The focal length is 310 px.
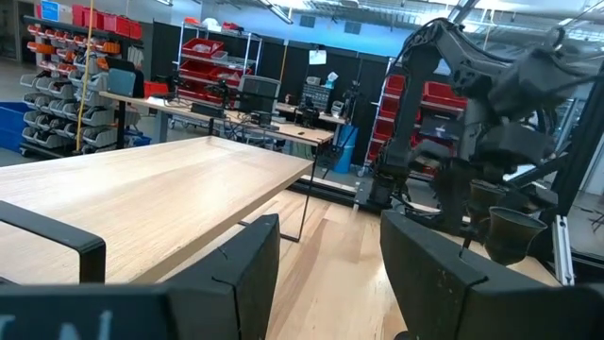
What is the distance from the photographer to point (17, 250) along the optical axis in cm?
15.3

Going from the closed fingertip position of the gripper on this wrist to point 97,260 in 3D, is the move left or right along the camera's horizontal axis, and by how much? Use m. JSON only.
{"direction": "left", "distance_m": 0.098}

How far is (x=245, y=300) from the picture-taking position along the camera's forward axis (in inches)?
2.58

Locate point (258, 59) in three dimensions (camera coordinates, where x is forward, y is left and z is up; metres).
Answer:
(4.784, 0.728, 1.784)

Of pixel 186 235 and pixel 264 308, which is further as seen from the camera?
pixel 186 235

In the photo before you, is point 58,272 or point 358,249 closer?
point 58,272

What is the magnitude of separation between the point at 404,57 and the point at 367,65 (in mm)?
3967

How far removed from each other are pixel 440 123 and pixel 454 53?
407.0cm

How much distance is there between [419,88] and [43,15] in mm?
3059

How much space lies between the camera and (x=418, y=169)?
0.42 metres

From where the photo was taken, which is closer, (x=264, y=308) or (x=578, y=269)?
(x=264, y=308)

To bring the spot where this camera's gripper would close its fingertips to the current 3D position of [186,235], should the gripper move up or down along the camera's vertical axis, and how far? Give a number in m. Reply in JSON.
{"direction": "down", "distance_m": 0.022}

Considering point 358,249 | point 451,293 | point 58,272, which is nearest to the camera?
point 451,293

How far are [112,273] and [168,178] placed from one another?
0.527ft

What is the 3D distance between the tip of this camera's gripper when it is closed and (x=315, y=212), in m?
0.57

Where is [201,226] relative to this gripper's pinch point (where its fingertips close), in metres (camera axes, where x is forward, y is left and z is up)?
(0.109, 0.084, -0.019)

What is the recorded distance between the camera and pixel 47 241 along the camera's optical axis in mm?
165

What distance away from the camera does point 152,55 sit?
4.75 metres

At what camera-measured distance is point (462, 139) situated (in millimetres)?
403

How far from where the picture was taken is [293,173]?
40.9 centimetres

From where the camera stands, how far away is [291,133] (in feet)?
6.90

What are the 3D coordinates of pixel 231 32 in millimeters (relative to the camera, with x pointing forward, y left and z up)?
(4729, 1133, 2179)

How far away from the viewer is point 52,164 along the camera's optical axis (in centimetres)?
27.1

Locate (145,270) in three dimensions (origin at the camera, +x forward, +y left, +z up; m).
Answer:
(0.164, 0.086, -0.053)

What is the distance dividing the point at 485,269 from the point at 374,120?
4.53 metres

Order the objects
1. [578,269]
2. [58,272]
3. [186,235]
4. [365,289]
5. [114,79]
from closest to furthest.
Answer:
1. [58,272]
2. [186,235]
3. [365,289]
4. [578,269]
5. [114,79]

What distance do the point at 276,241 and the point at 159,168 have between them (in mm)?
266
